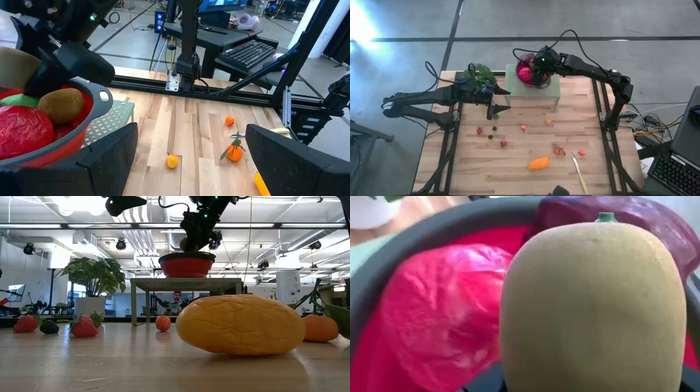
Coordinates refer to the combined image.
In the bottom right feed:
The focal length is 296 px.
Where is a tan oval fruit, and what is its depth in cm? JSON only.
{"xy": [593, 335], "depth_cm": 6.5}
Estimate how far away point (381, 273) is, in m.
0.140
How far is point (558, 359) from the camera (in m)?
0.066
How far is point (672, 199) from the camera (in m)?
1.863
